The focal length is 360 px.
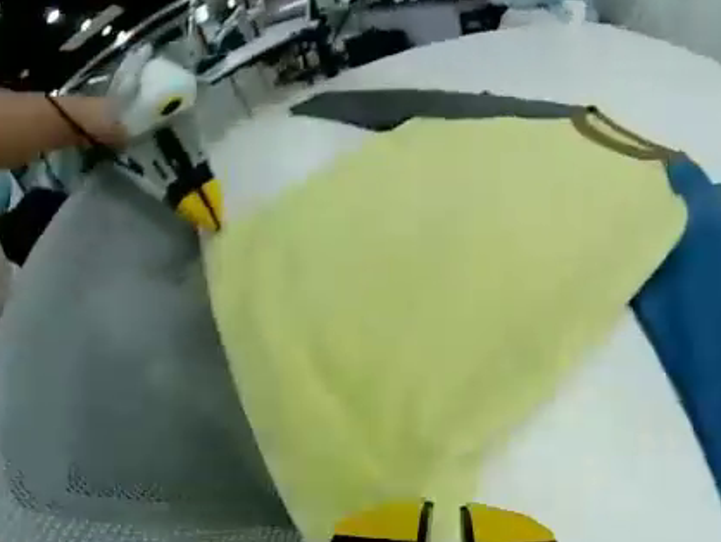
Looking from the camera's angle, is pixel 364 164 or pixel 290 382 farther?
pixel 364 164

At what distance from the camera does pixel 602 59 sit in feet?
1.591

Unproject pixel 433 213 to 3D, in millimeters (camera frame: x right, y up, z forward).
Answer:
(56, 46, 281)

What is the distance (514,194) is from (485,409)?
179 millimetres

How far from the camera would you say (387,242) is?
274 mm

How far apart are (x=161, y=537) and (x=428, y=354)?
0.564ft

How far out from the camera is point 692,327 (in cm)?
14.5

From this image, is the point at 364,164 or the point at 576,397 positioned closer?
the point at 576,397

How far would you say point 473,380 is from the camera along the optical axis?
178mm

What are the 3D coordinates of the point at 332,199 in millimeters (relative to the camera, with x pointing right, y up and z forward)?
(-28, 68, 343)

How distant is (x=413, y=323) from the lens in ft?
0.710

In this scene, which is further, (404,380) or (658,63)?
(658,63)

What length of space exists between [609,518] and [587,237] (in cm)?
18.3

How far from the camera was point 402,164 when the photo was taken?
34.7cm

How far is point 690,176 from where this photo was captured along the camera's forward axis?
221 mm

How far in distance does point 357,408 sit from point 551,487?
110mm

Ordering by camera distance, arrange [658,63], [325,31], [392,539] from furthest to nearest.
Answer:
[325,31]
[658,63]
[392,539]

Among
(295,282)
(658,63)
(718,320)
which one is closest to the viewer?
(718,320)

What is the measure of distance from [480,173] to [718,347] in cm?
23.3

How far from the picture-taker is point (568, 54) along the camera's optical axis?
1.713 feet

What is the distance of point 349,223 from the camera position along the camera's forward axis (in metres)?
0.306

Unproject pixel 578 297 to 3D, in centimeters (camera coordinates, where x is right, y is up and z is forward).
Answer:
(12.8, -1.2, 18.9)

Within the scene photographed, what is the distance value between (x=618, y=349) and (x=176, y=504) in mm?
251
